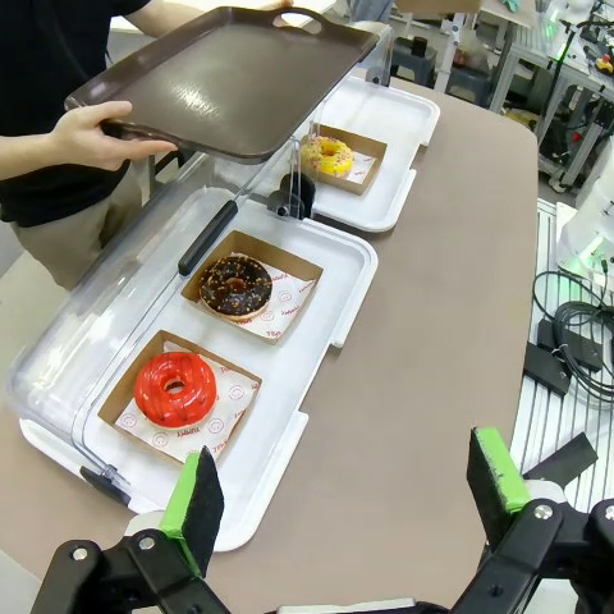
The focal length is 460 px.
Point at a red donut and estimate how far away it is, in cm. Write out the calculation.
Location: (175, 386)
Edge pixels: (134, 390), (215, 390)
Span in pixels = 215 - 134 = 81 px
Physical span ~ 9.1 cm
Distance = focal length * physical span / span in pixels = 460 * 9.1 / 81 = 51.7 cm
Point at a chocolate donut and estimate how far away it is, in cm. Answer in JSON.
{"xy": [234, 291], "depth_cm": 58.3}
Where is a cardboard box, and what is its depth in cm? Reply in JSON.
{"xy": [366, 146], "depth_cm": 79.9}
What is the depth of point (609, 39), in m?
2.09
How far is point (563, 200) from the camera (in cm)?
229.2
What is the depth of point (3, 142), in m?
0.51
